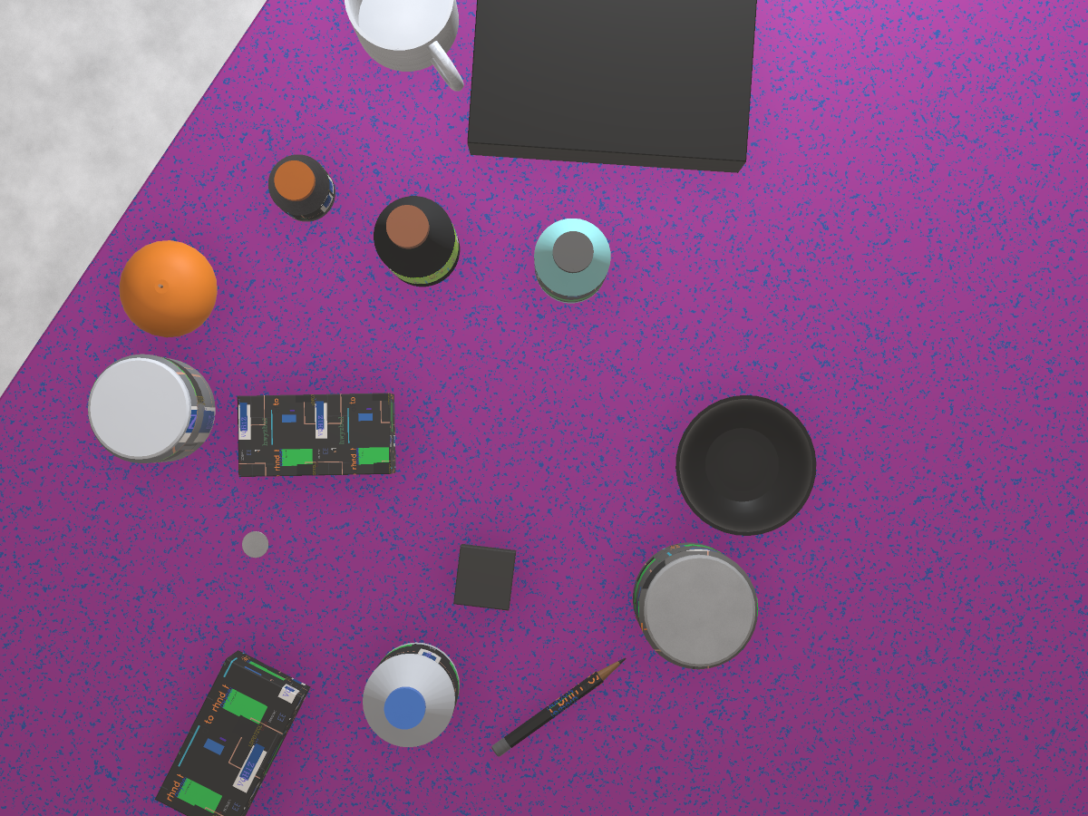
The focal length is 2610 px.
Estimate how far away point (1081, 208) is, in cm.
208.2
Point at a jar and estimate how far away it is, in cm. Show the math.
Location: (694, 606)
Opposite edges: (642, 631), (748, 578)
Apparent span = sqrt((748 - 642)^2 + (631 - 578)^2) = 119 px
Physical span: about 8.7 cm
Distance = focal length * physical span / apparent span = 2610 * 8.7 / 119 = 190.8 cm
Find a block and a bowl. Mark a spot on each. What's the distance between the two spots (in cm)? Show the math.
Block: pixel (484, 577), depth: about 204.5 cm
Bowl: pixel (745, 465), depth: about 207.5 cm
Offset across the image: about 22.5 cm
Depth offset = 207.5 - 204.5 = 3.0 cm
Straight-line distance = sqrt(offset across the image^2 + depth offset^2) = sqrt(22.5^2 + 3.0^2) = 22.7 cm
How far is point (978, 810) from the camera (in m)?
2.08
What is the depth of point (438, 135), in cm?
208.2
